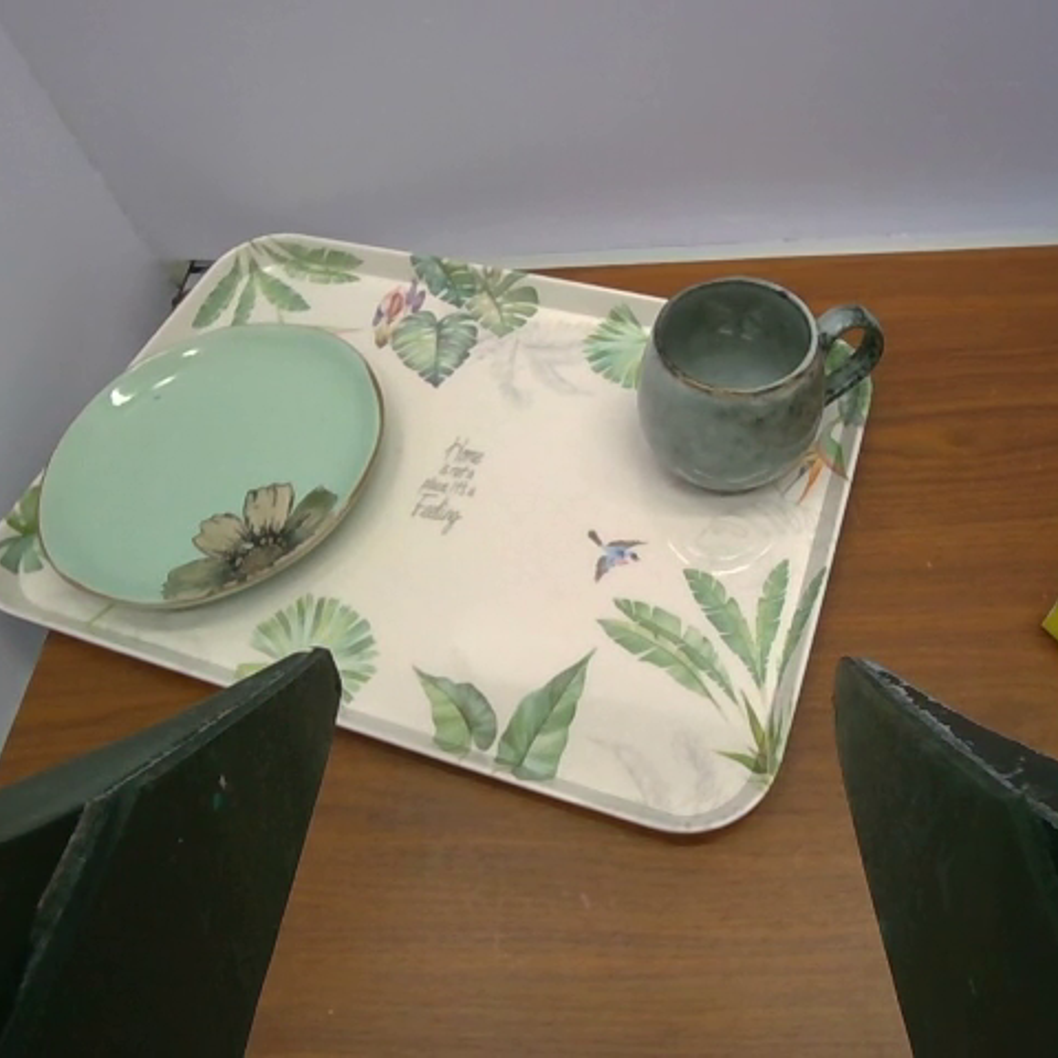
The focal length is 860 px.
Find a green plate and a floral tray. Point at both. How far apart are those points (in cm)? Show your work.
Green plate: at (212, 459), depth ≈ 49.5 cm
Floral tray: at (549, 596), depth ≈ 44.3 cm
Offset across the image ≈ 21.4 cm
Depth offset = 49.5 - 44.3 = 5.2 cm
Distance = √(offset across the image² + depth offset²) = √(21.4² + 5.2²) = 22.0 cm
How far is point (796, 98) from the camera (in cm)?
51.7
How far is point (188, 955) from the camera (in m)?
0.098
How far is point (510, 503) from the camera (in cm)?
47.5
